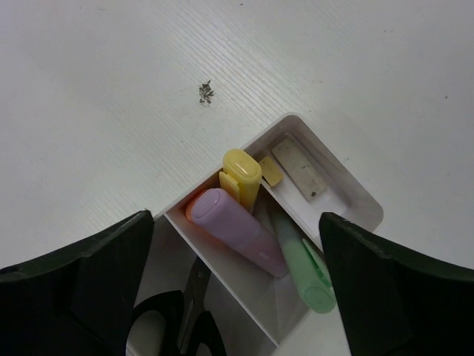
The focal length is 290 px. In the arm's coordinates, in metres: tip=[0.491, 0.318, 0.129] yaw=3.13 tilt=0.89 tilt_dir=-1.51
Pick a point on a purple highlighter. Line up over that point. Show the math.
Purple highlighter: pixel (241, 230)
Where the gripper would land: (235, 216)
Gap right in the image ≈ 0.002 m
Gap up in the image ≈ -0.009 m
Image right, in the arm's axes = (cos(yaw), sin(yaw)) = (cos(3.13), sin(3.13)) = (-1.000, 0.012)
Image up, in the arm's axes = (-sin(yaw), cos(yaw)) = (-0.012, -1.000)
Move = gap right · image right + gap up · image up = 0.002 · (-1.000, 0.012) + (-0.009) · (-0.012, -1.000) = (-0.002, 0.009) m
New position = tip + move = (0.491, 0.318) + (-0.002, 0.009) = (0.489, 0.327) m
Distance to move = √((-0.002)² + 0.009²) = 0.009 m
Lined up before moving (within 0.02 m)? 0.009 < 0.02, so yes
